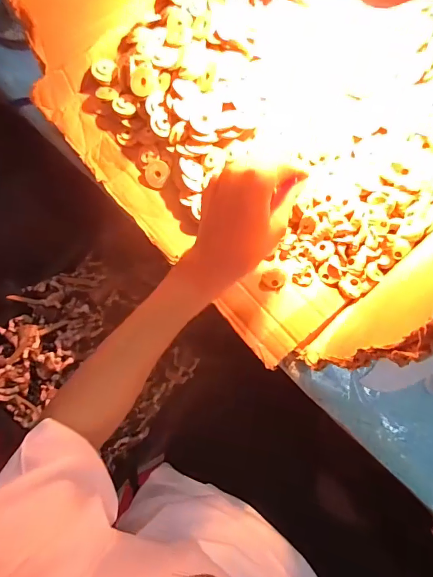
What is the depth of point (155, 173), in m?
0.409
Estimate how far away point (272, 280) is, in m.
0.387
